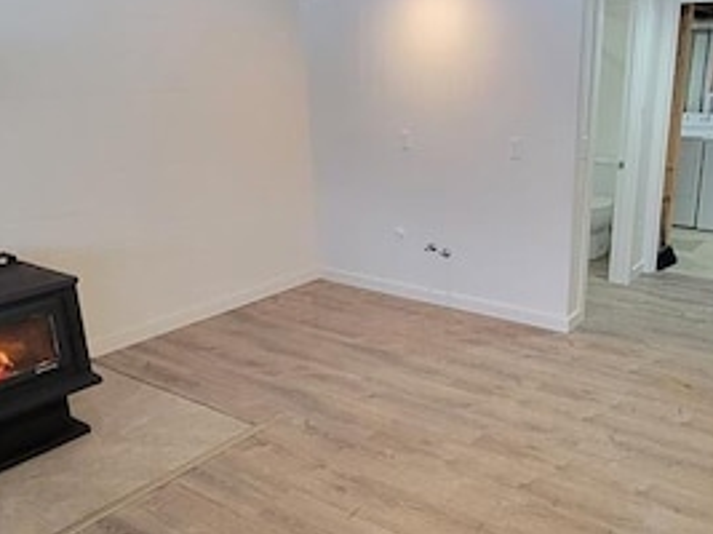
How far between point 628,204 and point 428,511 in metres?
3.27

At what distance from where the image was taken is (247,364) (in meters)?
3.82

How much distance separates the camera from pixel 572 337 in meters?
3.97

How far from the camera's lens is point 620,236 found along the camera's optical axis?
4931 mm

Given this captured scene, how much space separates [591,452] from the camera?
2754mm

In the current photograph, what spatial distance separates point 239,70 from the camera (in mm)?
4490

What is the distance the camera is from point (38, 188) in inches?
145

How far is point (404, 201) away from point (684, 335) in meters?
1.97

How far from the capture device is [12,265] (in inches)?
132

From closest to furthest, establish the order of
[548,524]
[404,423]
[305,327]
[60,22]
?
[548,524]
[404,423]
[60,22]
[305,327]

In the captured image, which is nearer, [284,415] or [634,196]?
[284,415]

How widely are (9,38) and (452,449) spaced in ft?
9.02

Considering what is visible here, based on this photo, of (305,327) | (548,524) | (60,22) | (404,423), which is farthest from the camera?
(305,327)

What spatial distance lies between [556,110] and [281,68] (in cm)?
190

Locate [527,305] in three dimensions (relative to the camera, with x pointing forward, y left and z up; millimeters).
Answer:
(4202, -1083, -245)

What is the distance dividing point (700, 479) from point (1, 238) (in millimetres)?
3307

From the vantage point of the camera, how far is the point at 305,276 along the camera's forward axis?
5.23 m

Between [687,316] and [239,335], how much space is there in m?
2.81

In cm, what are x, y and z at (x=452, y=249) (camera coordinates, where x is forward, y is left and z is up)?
(448, -65, 11)

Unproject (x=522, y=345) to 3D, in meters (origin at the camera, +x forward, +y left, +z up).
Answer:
(3.90, -0.98, -0.46)

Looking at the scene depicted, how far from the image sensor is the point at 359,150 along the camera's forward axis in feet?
15.8

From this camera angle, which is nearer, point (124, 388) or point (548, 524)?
point (548, 524)

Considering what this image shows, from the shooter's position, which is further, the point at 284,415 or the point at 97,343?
the point at 97,343
